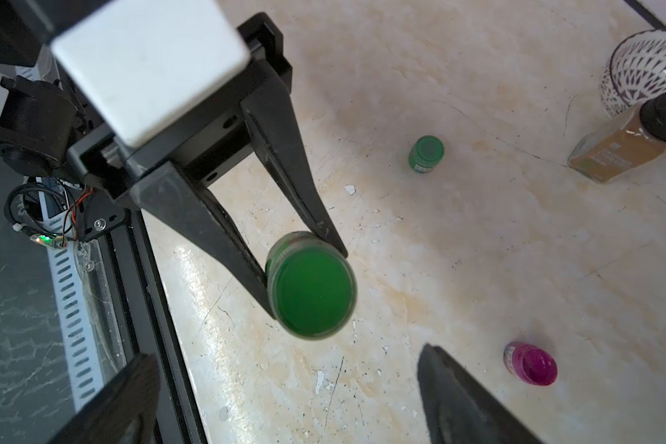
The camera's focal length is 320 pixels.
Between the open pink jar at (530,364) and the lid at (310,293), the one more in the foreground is the lid.
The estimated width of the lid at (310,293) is 3.2 cm.
